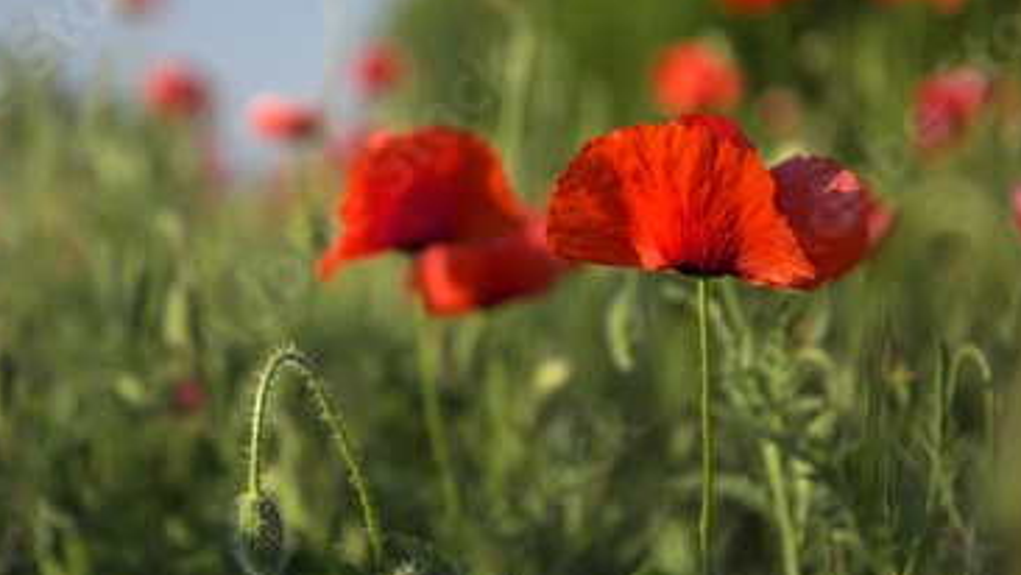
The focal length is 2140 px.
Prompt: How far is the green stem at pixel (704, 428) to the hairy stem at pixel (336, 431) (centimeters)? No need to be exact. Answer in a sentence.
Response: The distance of the green stem at pixel (704, 428) from the hairy stem at pixel (336, 431) is about 8 cm.

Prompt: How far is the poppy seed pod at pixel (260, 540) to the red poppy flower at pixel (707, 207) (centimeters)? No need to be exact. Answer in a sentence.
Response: The distance of the poppy seed pod at pixel (260, 540) from the red poppy flower at pixel (707, 207) is about 12 cm.

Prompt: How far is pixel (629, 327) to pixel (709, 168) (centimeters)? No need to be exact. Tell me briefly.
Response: The distance of pixel (629, 327) from pixel (709, 168) is about 17 cm.

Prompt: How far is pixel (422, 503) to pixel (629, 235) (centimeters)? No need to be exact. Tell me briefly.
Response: The distance of pixel (422, 503) from pixel (629, 235) is about 22 cm.

